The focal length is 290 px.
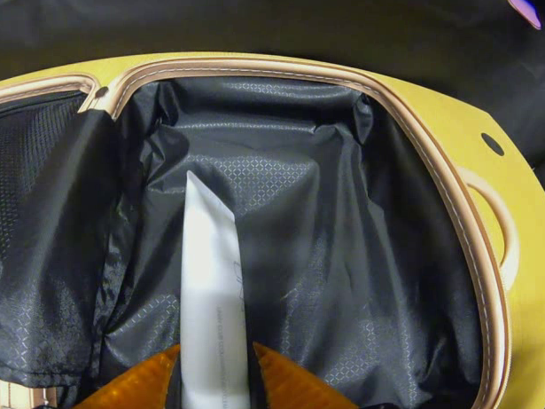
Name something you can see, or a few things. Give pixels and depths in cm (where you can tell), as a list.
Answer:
- suitcase (458, 200): 14.4 cm
- white tube (210, 280)

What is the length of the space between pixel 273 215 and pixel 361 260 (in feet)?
0.232

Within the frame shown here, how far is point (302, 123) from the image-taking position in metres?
0.235

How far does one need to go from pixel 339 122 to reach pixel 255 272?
0.546 ft

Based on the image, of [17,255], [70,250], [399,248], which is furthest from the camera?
[399,248]

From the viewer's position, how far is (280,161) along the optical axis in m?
0.207

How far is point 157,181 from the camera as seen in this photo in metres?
0.182

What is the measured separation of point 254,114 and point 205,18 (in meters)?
0.213

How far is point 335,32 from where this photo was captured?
322 millimetres

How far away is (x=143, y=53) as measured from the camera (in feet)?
1.038

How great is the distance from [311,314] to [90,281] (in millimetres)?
129

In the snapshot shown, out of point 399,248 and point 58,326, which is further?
point 399,248

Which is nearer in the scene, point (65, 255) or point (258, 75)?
point (65, 255)

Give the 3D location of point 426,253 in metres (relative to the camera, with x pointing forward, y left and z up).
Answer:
(0.158, -0.100, -0.032)

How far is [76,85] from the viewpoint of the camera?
0.541 ft

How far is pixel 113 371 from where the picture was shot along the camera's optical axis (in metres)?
0.110

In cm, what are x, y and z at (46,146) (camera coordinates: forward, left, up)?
(13.9, 14.7, 4.9)

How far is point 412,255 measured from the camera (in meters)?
0.168
